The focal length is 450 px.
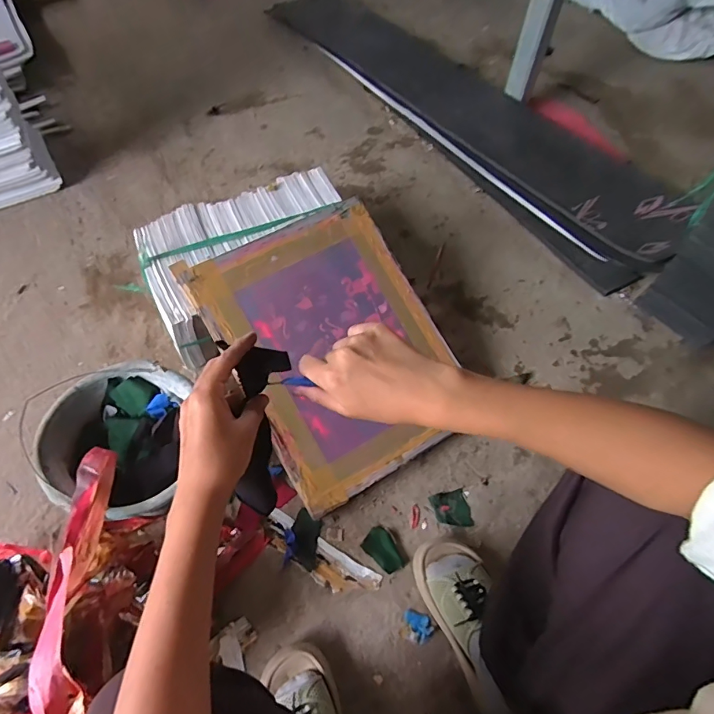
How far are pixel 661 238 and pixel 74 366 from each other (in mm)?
1230

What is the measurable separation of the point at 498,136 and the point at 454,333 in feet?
1.993

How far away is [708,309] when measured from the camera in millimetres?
890

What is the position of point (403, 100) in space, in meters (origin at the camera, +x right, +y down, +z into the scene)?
(0.123, -0.717, 1.360)

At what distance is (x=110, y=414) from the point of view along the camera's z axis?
0.684 meters

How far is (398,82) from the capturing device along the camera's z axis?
54.85 inches

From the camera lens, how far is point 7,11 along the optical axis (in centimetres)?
161.7

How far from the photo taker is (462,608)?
0.576 m

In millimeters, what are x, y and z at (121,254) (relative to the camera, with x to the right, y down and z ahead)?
(-550, -233, 1024)

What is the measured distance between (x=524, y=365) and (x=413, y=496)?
345mm

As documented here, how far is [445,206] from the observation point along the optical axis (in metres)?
1.134

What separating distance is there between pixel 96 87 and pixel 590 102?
1473 mm

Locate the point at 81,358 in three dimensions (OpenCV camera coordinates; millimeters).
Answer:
(-549, 5, 850)

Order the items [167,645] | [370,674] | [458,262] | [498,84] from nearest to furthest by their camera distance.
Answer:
[167,645], [370,674], [458,262], [498,84]

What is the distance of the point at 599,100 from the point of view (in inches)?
54.66

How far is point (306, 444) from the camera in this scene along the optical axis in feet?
2.334

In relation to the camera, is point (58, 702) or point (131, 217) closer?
point (58, 702)

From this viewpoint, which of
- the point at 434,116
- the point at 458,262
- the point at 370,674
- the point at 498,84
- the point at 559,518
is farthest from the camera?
the point at 498,84

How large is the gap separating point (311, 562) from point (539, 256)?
2.683 ft

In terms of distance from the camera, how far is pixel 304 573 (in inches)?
25.59

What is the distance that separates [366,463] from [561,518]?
386 mm

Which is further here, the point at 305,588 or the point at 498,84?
the point at 498,84

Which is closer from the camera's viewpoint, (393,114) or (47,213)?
(47,213)
